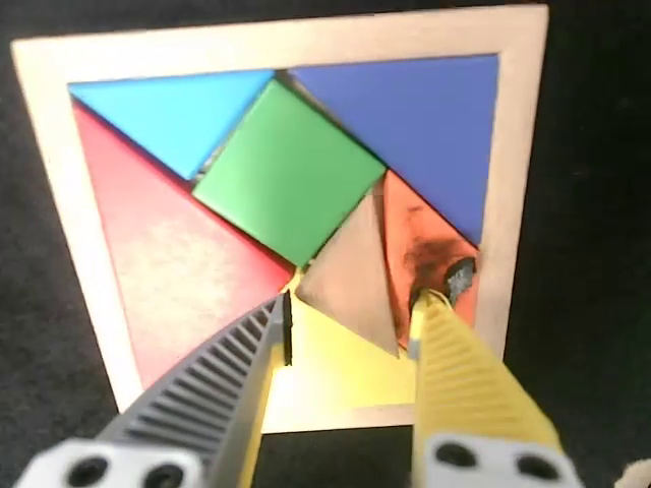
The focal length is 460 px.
Input: What's the camera depth reading for the tan triangle seen at (350, 275) (mm)?
Output: 118 mm
Input: So how far away from us is the point at (345, 428) in this picture (mm)?
Output: 157 mm
Input: Which has more distance from the camera: the point at (307, 21) or the point at (487, 427)?
Output: The point at (307, 21)
Input: Is the point at (84, 115) nearer the camera than the point at (625, 317), or is it the reverse?
Output: The point at (84, 115)
